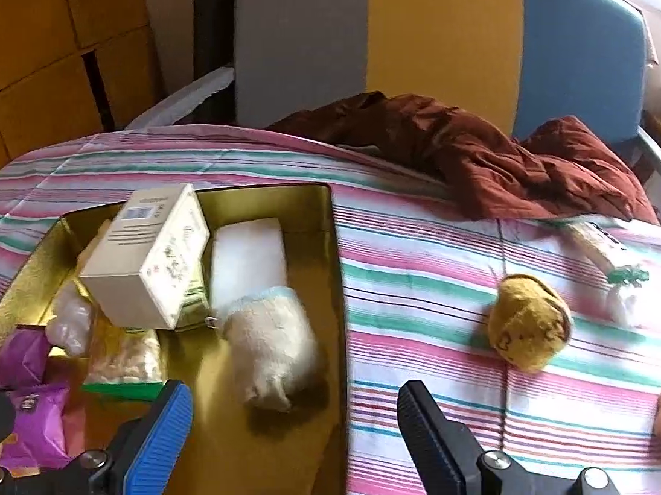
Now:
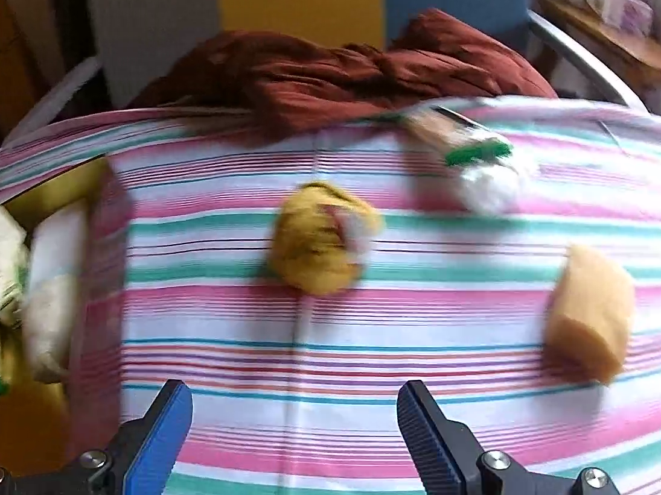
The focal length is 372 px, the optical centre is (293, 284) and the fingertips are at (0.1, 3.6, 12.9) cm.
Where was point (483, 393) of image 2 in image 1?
[616, 465]
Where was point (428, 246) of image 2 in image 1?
[586, 345]
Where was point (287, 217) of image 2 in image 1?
[522, 303]
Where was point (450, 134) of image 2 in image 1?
[608, 254]
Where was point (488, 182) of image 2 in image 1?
[633, 301]
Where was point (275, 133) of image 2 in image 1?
[466, 212]
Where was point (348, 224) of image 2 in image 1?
[570, 320]
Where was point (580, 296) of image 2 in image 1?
out of view
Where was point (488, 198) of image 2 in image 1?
[631, 314]
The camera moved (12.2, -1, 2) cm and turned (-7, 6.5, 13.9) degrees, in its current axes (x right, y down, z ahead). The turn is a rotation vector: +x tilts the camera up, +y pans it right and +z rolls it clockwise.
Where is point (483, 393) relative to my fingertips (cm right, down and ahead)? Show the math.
In image 1: (616, 465)
Lens distortion: too large to triangulate
Estimated depth ~ 17.5 cm
Right of the camera ~ 10.2 cm
Down from the camera ~ 5.9 cm
Offset = (right, down, depth) - fingertips = (10.2, 5.9, 17.5) - (0.1, 3.6, 12.9) = (10.1, 2.3, 4.6) cm
Between the fingers? no
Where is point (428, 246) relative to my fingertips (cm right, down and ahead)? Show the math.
In image 1: (586, 345)
Lens distortion: too large to triangulate
Estimated depth ~ 23.6 cm
Right of the camera ~ 9.0 cm
Down from the camera ~ -2.5 cm
Offset = (right, down, depth) - fingertips = (9.0, -2.5, 23.6) - (0.1, 3.6, 12.9) = (8.9, -6.1, 10.7) cm
Between the fingers? no
